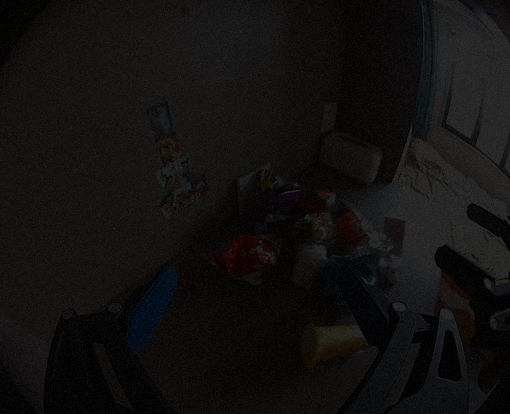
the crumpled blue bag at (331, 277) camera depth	24.2 cm
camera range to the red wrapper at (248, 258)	26.1 cm
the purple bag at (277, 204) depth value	33.5 cm
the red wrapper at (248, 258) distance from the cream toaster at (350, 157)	38.6 cm
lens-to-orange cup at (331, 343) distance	17.3 cm
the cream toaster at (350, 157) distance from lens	45.7 cm
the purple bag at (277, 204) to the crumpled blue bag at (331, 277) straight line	15.2 cm
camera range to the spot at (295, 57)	27.8 cm
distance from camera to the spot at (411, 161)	116.3 cm
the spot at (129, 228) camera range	22.9 cm
